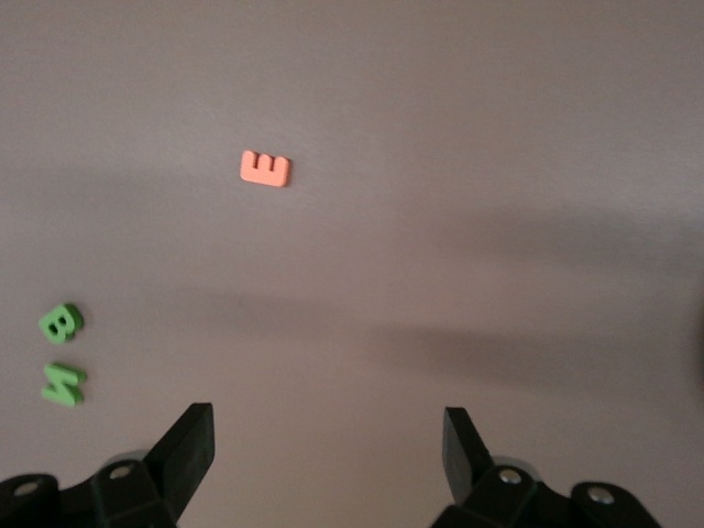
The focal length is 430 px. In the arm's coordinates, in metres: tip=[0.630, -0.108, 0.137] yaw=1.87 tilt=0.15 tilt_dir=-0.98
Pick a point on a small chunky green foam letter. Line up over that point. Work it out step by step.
Small chunky green foam letter: at (62, 389)
Spot straight below the gripper: (369, 329)
Gap right in the image ≈ -0.256 m
Gap up in the image ≈ -0.058 m
Image right, in the arm's axes = (cos(yaw), sin(yaw)) = (cos(1.87), sin(1.87)) = (-0.295, 0.956)
Image up, in the arm's axes = (-sin(yaw), cos(yaw)) = (-0.956, -0.295)
Move = gap right × image right + gap up × image up = -0.256 × (-0.295, 0.956) + (-0.058) × (-0.956, -0.295) = (0.131, -0.228) m
Goal = tip + move = (0.630, -0.108) + (0.131, -0.228) = (0.761, -0.336) m
Distance to move = √(0.131² + (-0.228)²) = 0.263 m
Lined up before moving (within 0.02 m)? 0.263 ≥ 0.02, so no
